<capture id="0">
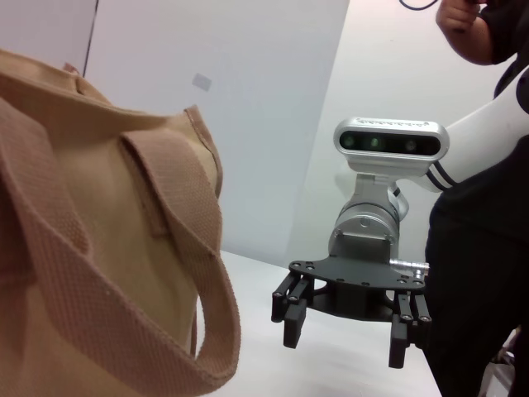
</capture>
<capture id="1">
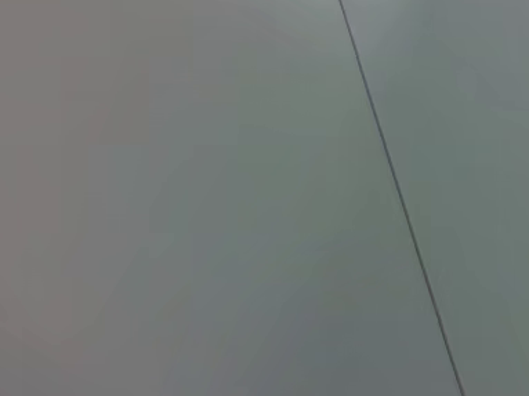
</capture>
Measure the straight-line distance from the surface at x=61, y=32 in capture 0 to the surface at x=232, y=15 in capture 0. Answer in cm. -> 27.7 cm
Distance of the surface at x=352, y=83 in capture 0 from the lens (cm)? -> 148.2 cm
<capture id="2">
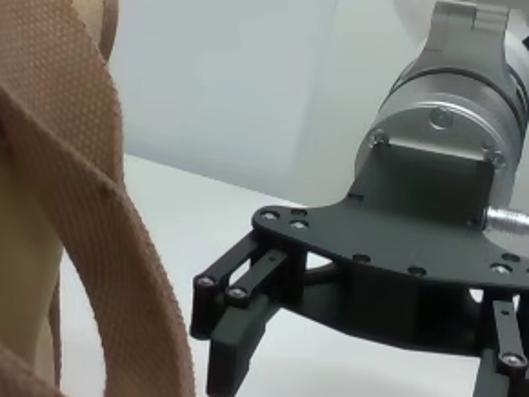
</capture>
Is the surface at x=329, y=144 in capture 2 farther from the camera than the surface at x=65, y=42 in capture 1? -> yes
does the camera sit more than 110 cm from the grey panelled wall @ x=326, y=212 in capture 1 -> no
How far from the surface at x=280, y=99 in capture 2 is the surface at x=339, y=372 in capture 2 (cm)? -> 37.7 cm
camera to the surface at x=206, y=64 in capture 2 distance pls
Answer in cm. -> 91.8 cm
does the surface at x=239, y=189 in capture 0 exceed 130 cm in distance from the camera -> no
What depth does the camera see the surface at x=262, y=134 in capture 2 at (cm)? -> 94.0 cm
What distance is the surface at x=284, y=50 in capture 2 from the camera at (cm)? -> 91.4 cm
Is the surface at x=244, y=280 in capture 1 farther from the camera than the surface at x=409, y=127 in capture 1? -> no
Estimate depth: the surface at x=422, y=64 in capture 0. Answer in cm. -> 146.9 cm
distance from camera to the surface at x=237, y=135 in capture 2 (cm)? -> 94.0 cm
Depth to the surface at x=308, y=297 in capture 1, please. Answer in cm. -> 53.2 cm
